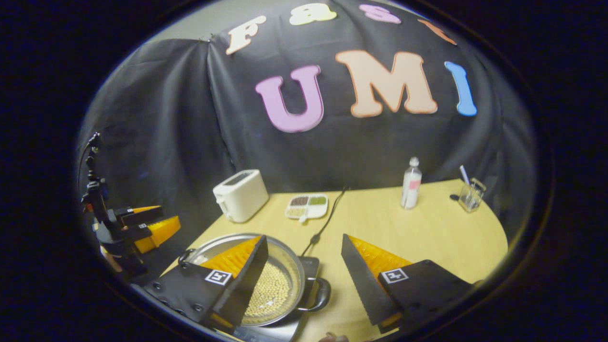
Operator: How far away from the viewer does the cooktop seen at <309, 264> sit? Reply in plain English.
Robot: In camera coordinates, the cooktop seen at <309, 264> has a depth of 26.8 cm.
Operator: What's the range from the camera to point <421, 192>? Reply in plain English.
Robot: Point <421, 192> sits 49.2 cm from the camera.
Operator: In this image, is point <430, 178> over 30 cm away from the camera? (Y/N)
Robot: Y
Operator: Tell me the distance from the viewpoint to point <374, 100>. Reply in plain English.
Robot: The depth of point <374, 100> is 47.4 cm.
Operator: Which is the closer of the two, point <298, 73> or point <338, 234>? Reply in plain English.
Robot: From the camera's viewpoint, the closer of point <298, 73> and point <338, 234> is point <338, 234>.
Operator: what's the real distance point <421, 192> to the cooktop seen at <309, 264>
Reply in plain English.
Robot: A straight line from point <421, 192> to the cooktop seen at <309, 264> would be 53.7 cm long.
Operator: Distance, point <298, 73> to point <315, 161>? Reply in plain English.
Robot: Straight-line distance, point <298, 73> to point <315, 161>: 43.7 cm.
Operator: Estimate the camera's range to point <383, 191>. Reply in plain English.
Robot: The distance from the camera to point <383, 191> is 57.7 cm.
